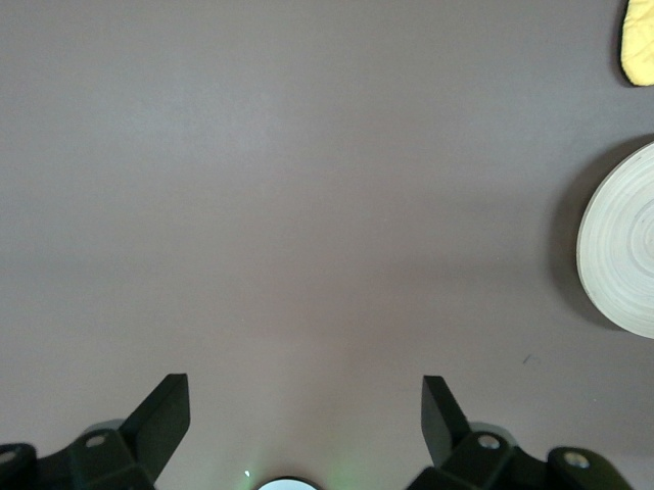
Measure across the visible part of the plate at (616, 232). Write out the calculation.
Real size ≈ 22.4 cm
Edge pixels: (615, 167), (615, 323)
Size in pixels = 323 - 167 = 156 px
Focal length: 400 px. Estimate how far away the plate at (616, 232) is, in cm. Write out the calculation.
Depth = focal length × real size / size in pixels = 400 × 22.4 / 156 = 57.4 cm
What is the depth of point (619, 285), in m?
0.574
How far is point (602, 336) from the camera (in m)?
0.620
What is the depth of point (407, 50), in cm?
53.4
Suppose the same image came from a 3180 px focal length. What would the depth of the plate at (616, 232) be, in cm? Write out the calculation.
Depth = focal length × real size / size in pixels = 3180 × 22.4 / 156 = 456.6 cm
